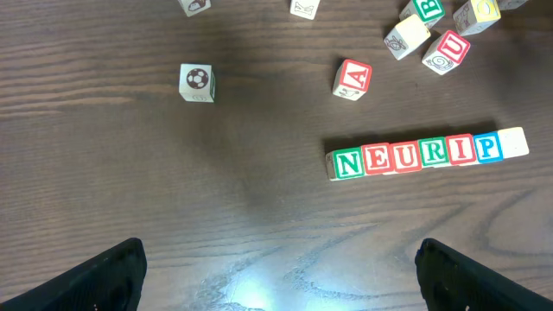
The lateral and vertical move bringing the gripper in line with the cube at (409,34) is 14 centimetres right and 6 centimetres up.
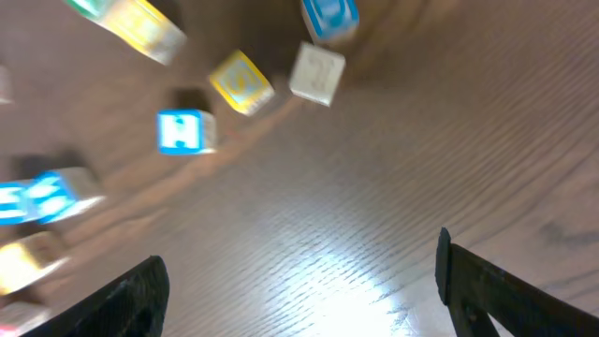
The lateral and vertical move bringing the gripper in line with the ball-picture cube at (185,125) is 8 centimetres left and 1 centimetre up.
